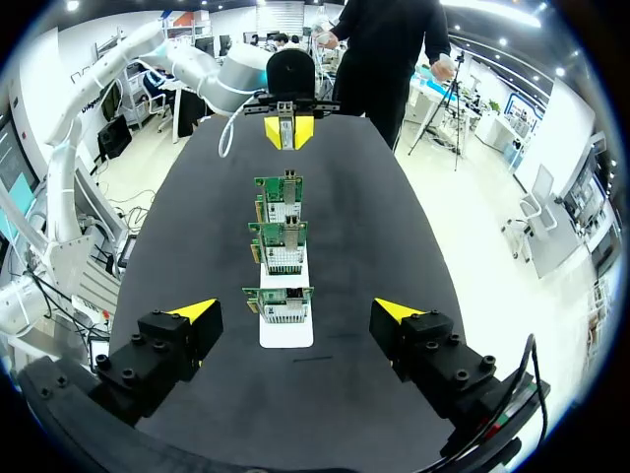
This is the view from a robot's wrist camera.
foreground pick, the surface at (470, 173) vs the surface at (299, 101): surface at (299, 101)
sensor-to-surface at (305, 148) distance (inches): 22
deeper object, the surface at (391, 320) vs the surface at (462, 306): surface at (462, 306)
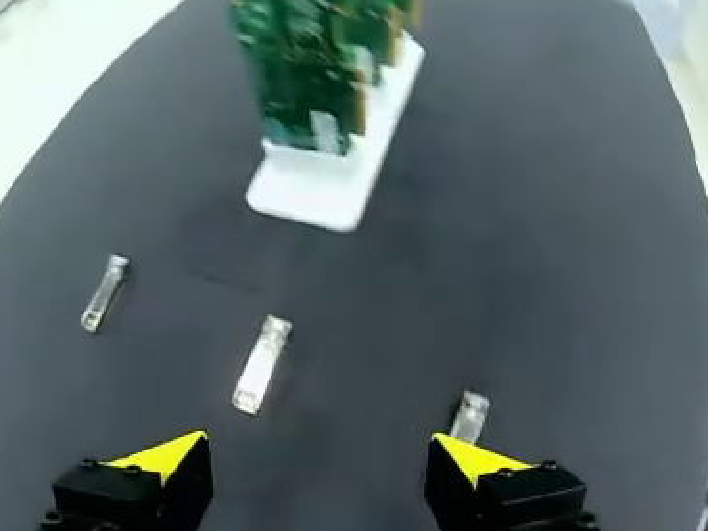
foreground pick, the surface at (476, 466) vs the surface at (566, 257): surface at (476, 466)
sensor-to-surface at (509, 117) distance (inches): 12
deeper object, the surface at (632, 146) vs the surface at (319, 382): surface at (632, 146)
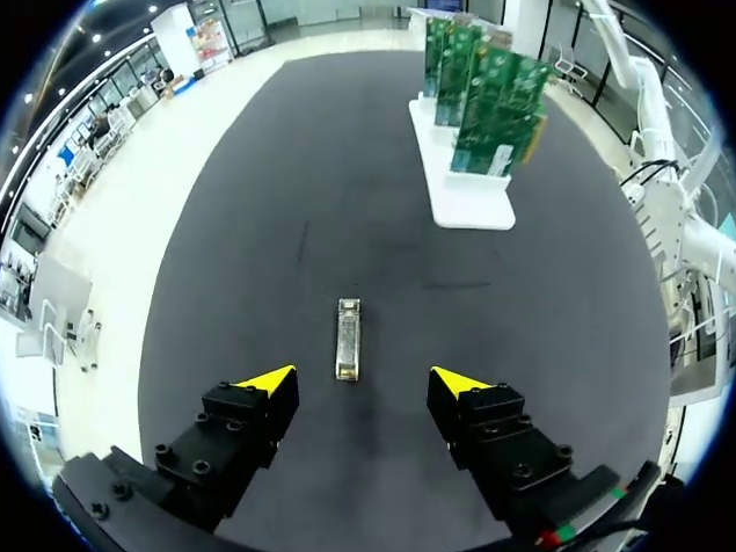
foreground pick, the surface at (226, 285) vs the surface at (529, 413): surface at (529, 413)
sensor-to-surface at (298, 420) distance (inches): 6
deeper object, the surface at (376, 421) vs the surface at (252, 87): surface at (252, 87)
